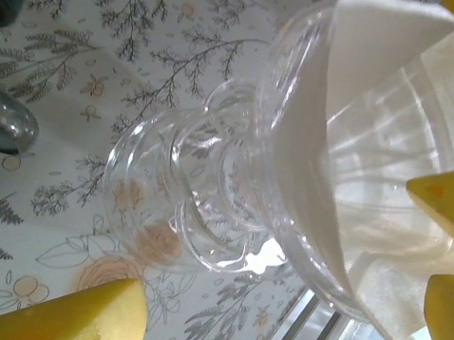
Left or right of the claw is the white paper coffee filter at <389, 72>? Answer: right
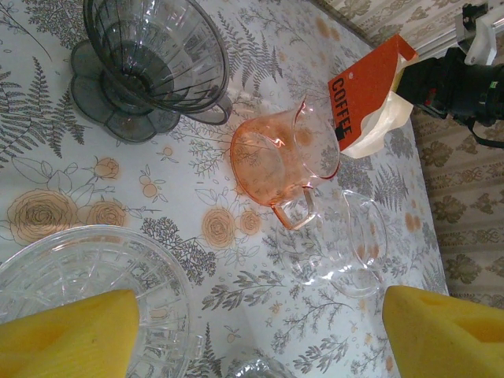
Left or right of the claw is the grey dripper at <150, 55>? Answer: left
